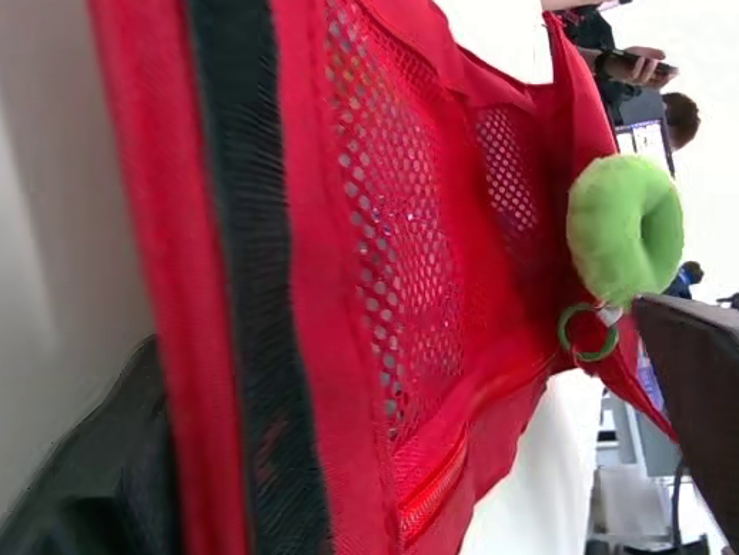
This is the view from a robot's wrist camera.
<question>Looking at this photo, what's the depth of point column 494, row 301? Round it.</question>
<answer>roughly 0.18 metres</answer>
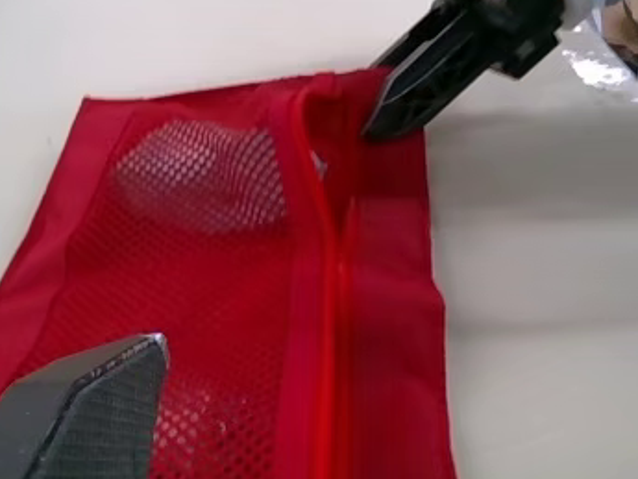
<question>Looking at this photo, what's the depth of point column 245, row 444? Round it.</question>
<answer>roughly 0.21 metres</answer>
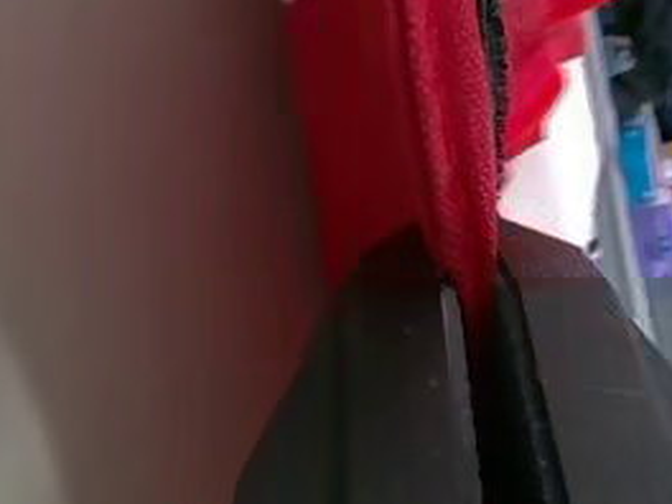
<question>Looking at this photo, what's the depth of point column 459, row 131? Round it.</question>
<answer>roughly 0.08 metres</answer>
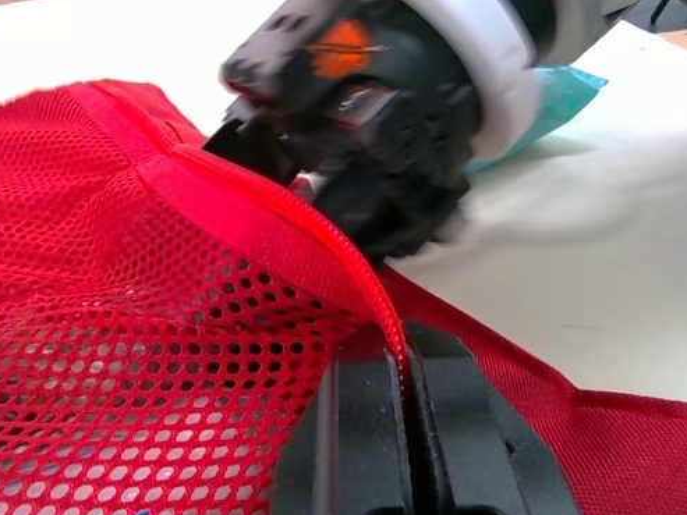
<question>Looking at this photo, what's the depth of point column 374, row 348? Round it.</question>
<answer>roughly 0.08 metres</answer>
